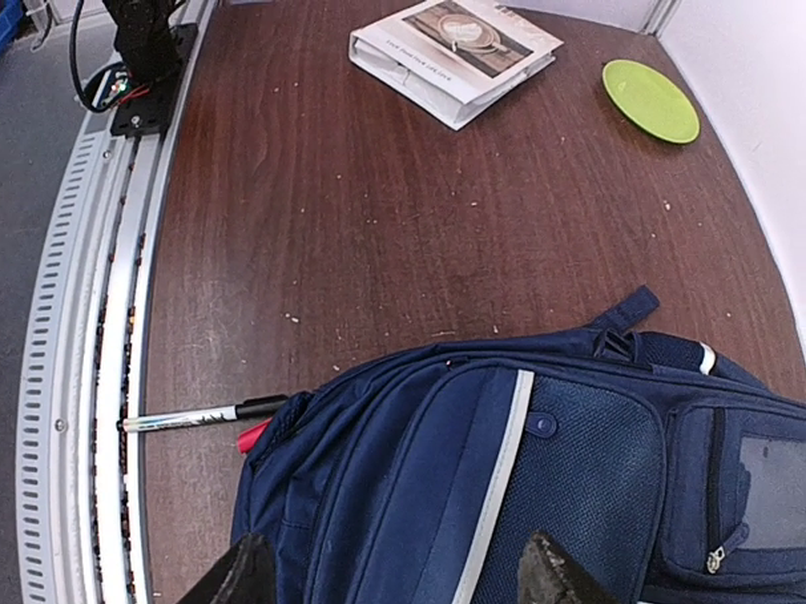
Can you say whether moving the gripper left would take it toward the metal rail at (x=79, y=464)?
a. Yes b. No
a
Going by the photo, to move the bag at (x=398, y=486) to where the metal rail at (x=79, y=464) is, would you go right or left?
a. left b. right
a
